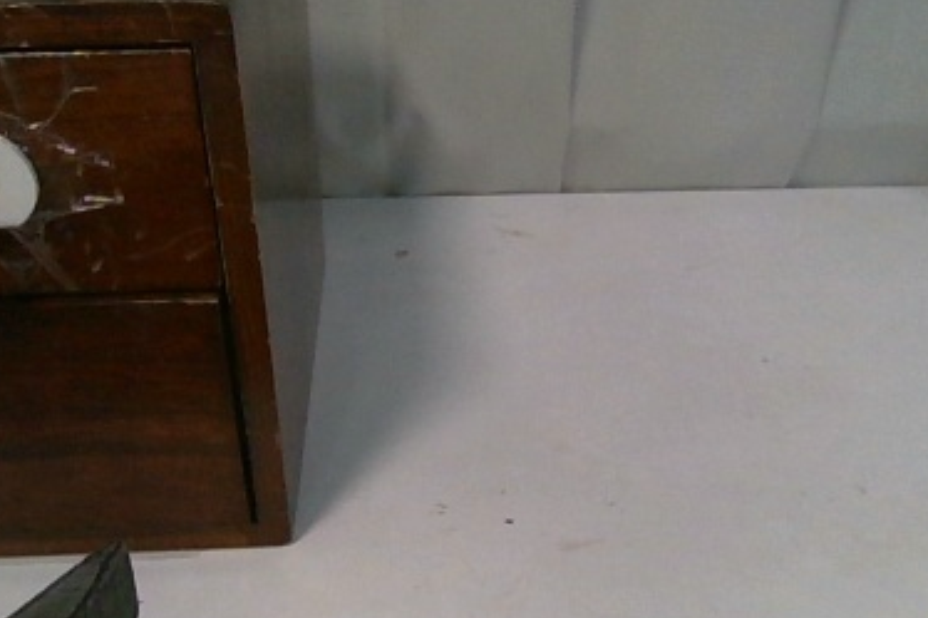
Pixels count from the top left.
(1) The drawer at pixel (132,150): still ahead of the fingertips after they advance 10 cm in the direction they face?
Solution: Yes.
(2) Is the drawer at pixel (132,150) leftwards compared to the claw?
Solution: Yes.
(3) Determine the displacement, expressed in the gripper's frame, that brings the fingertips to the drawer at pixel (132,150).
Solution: Left by 10.4 cm / down by 3.1 cm / forward by 21.7 cm.
